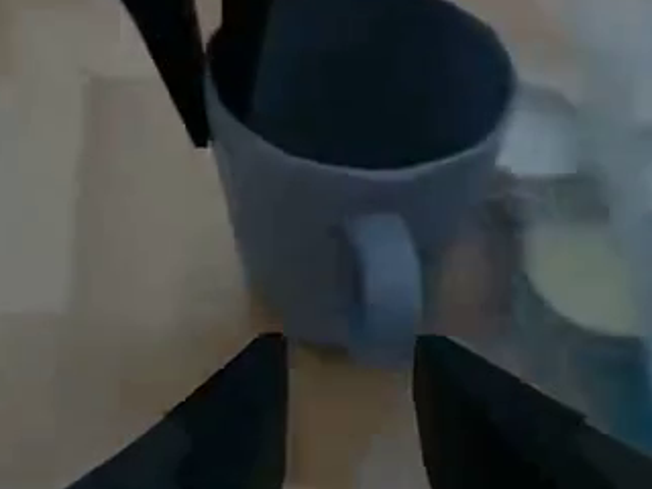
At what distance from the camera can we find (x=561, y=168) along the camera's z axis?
0.27 meters

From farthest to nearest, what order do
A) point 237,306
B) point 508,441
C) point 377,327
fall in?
point 237,306
point 377,327
point 508,441

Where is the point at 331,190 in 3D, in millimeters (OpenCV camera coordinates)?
(1, -14, 170)

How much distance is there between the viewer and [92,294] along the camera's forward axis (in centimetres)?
26.0

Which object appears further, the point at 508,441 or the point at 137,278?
the point at 137,278

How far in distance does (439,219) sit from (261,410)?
0.382ft

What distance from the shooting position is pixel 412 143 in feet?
0.76

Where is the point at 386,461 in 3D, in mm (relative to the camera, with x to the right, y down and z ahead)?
(20, 75, 229)

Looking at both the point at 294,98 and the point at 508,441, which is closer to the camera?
the point at 508,441

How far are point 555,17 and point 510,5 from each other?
0.087ft

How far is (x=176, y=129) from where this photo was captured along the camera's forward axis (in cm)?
31.7

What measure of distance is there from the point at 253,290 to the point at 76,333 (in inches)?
2.79

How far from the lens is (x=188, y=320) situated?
0.26 meters

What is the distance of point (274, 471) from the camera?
83 mm

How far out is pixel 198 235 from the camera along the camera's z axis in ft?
0.92

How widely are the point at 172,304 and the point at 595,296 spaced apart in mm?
158

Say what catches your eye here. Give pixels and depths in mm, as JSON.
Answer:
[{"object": "mug", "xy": [314, 210], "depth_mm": 177}]

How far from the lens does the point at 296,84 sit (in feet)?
0.73
